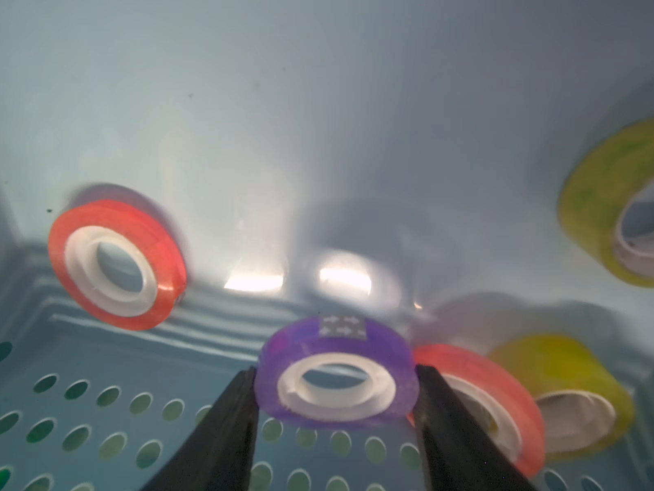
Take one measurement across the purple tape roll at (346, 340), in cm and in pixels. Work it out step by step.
Actual size ≈ 4.6 cm
Edges: (257, 369), (415, 373)
Size in pixels = √((415 − 257)² + (373 − 369)²) = 158 px
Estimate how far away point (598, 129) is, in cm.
7.8
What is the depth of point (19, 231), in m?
0.111
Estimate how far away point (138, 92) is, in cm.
8.7
